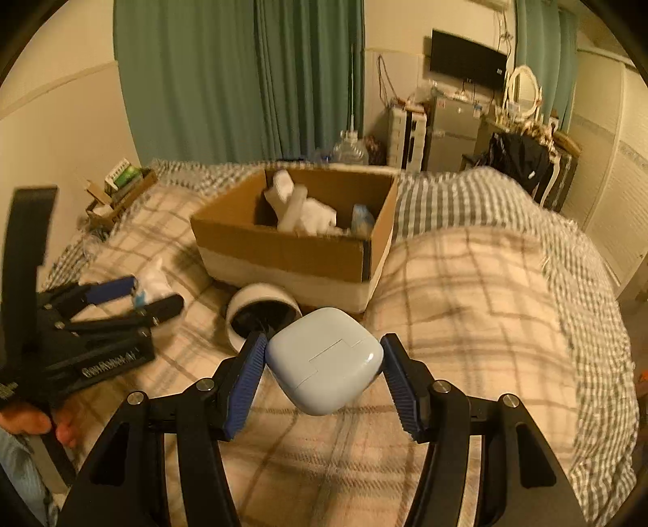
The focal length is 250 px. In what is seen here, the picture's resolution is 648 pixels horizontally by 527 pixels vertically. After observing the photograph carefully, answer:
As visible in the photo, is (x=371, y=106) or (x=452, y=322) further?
(x=371, y=106)

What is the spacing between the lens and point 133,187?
48.1 cm

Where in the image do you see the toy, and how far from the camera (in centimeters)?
(152, 280), 17.3 centimeters

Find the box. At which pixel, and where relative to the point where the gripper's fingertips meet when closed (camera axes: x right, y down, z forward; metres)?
(292, 251), offset (-0.030, -0.055, 0.099)

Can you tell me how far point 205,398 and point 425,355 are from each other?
0.166 meters

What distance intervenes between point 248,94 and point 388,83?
118.1 centimetres

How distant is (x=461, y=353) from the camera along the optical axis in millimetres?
170

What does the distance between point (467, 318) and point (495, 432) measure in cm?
17.2

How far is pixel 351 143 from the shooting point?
1.578m

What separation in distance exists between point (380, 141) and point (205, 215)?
6.598 feet

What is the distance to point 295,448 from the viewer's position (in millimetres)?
144

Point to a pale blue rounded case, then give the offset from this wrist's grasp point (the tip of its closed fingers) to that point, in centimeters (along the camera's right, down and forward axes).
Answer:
(324, 365), offset (-0.1, 0.2, -3.2)

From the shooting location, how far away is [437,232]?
0.329 m

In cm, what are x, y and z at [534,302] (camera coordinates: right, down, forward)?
(25.1, 3.6, 21.8)

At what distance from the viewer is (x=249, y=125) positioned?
5.708ft

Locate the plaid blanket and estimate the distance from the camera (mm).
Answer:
(466, 304), 218 mm

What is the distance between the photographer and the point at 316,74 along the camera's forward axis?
1693mm

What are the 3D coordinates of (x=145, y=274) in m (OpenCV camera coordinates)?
(-0.154, 0.002, 0.175)

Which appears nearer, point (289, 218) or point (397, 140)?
point (289, 218)

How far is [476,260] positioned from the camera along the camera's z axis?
27.2cm

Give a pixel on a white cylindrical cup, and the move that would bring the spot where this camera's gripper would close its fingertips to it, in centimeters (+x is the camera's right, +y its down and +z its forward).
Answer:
(263, 312), offset (-6.6, 0.8, 13.3)

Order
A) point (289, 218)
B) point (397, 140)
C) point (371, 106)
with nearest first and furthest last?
1. point (289, 218)
2. point (397, 140)
3. point (371, 106)
